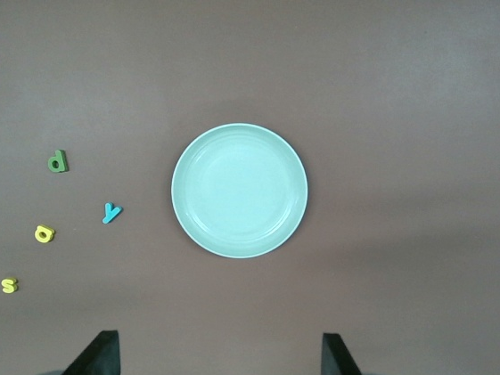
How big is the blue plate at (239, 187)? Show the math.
True size ≈ 19.8 cm
Edge pixels: (191, 143), (287, 238)
Size in the image = √((287 − 191)² + (238 − 143)²) = 135 px
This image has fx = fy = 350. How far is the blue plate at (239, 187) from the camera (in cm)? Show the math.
Depth = focal length × true size / size in the image = 350 × 19.8 / 135 = 51.3 cm
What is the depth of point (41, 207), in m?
0.54
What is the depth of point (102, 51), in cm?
48.7
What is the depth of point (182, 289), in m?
0.56
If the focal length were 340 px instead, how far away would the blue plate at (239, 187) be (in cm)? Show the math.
Depth = focal length × true size / size in the image = 340 × 19.8 / 135 = 49.9 cm
